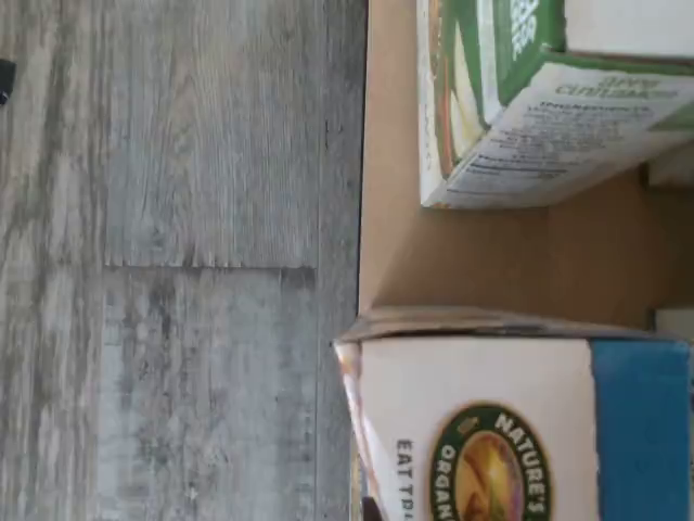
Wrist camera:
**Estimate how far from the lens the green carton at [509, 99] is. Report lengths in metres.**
approximately 0.152 m

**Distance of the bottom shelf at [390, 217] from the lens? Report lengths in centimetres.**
approximately 32.8 cm

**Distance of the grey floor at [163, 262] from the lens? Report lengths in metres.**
approximately 0.408 m

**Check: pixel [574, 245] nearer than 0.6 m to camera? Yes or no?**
yes

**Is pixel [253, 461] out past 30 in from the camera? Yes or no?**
no

